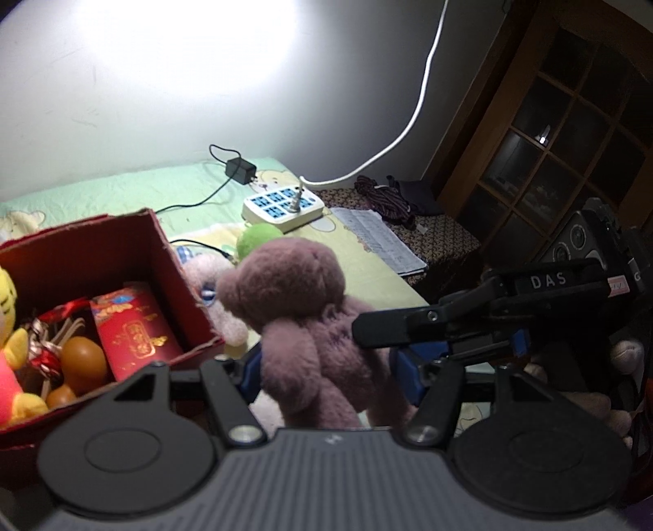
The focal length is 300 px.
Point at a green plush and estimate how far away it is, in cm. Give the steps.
Position in the image: (259, 233)
Edges: (236, 249), (274, 226)
Span in pixels = √((274 − 236)² + (249 − 226)²) = 44 px
Physical span ≈ 6.3 cm
Depth = focal length × physical span ÷ span in pixels = 300 × 6.3 ÷ 44 = 43.0 cm
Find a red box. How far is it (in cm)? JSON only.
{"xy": [89, 259], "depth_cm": 25.3}
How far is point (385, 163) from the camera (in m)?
1.183
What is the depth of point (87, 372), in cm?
20.4
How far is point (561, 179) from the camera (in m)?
1.099
